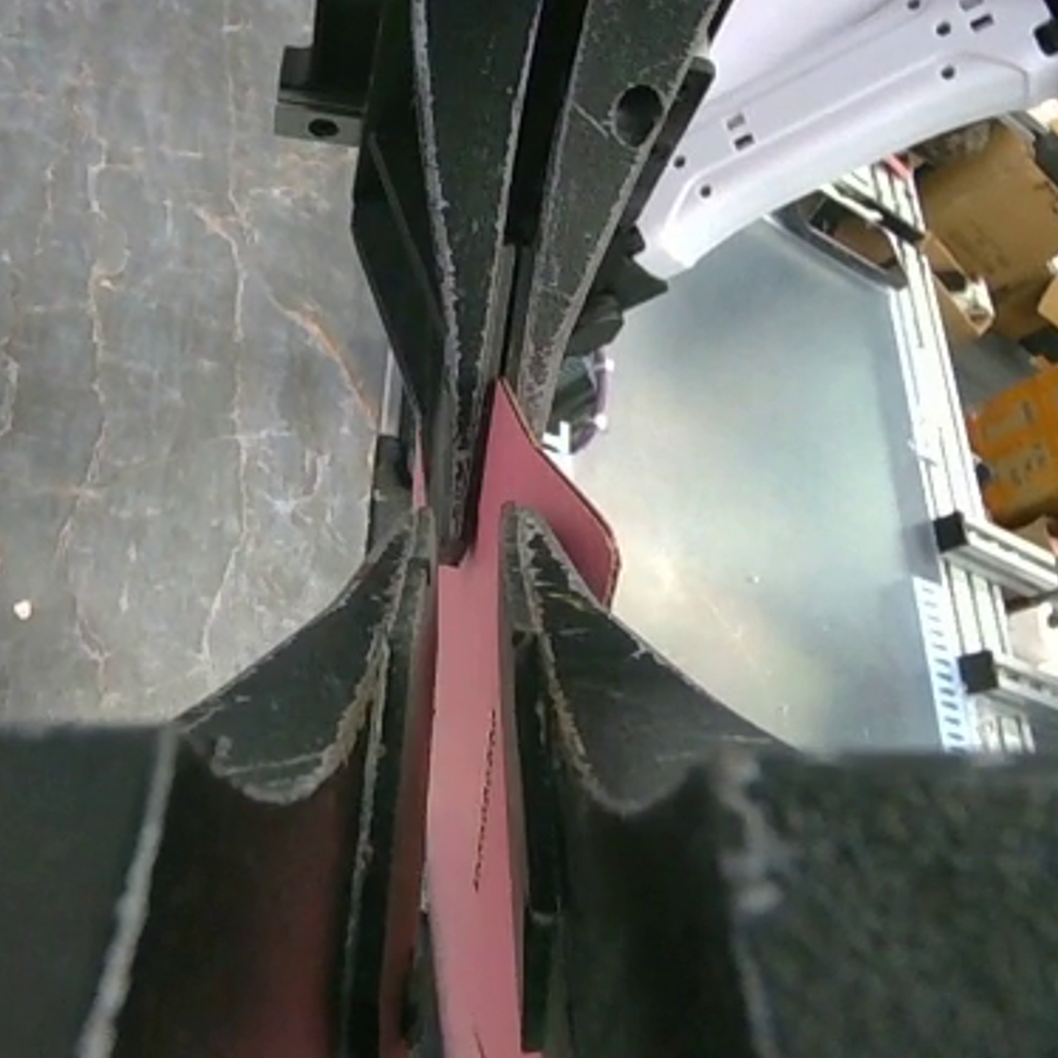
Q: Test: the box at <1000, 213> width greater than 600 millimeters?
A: nope
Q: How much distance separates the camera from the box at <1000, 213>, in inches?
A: It's about 105.4 inches away.
